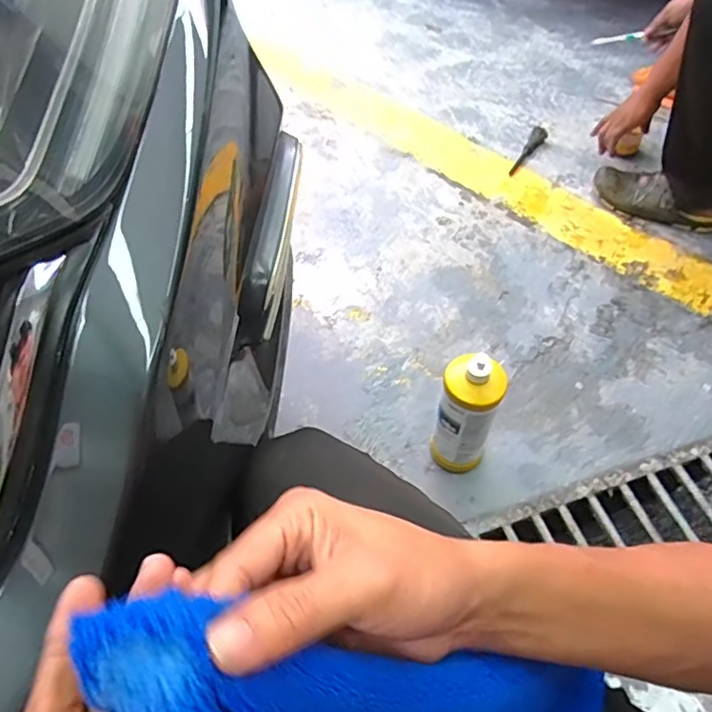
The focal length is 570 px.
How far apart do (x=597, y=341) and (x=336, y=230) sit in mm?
572

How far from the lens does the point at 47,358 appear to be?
31.4cm

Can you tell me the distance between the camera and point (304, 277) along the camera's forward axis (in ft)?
3.715

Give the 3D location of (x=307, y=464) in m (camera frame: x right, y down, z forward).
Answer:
(-0.045, 0.100, 0.530)

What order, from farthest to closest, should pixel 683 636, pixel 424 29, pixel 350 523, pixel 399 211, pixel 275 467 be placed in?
pixel 424 29 → pixel 399 211 → pixel 275 467 → pixel 683 636 → pixel 350 523

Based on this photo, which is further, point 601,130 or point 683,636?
point 601,130

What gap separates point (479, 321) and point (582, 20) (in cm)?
124.5

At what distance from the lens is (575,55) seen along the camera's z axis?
65.31 inches

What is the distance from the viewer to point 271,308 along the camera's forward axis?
0.617 metres

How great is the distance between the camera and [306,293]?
110.8 centimetres

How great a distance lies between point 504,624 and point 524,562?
0.032 meters

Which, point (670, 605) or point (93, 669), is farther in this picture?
point (670, 605)

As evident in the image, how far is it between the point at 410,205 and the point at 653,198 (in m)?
0.517

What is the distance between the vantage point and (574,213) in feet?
4.145

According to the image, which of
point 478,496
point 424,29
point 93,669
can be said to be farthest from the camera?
point 424,29

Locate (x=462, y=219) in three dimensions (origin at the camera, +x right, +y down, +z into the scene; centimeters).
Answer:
(23.2, -29.8, 124.5)

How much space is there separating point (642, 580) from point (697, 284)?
999 mm

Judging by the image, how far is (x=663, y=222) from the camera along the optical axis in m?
1.237

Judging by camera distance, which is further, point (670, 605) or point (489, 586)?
point (670, 605)

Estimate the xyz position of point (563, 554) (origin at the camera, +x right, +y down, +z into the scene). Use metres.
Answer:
(0.114, 0.110, 0.315)

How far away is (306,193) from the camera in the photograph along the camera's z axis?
4.173 ft

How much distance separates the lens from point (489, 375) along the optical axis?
2.464 feet

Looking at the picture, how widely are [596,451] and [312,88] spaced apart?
1.169 metres
